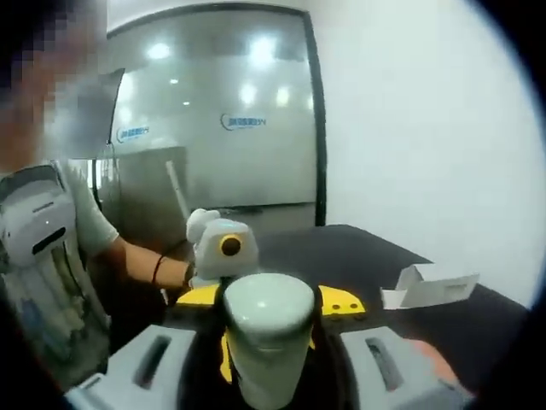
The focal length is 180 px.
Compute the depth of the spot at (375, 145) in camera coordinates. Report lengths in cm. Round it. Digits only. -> 60
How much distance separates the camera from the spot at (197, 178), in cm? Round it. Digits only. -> 88
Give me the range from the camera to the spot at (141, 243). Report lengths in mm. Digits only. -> 849
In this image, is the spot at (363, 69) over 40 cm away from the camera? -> Yep.
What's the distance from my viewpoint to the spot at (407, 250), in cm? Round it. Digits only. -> 47
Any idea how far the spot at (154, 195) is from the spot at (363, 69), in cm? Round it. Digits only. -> 120
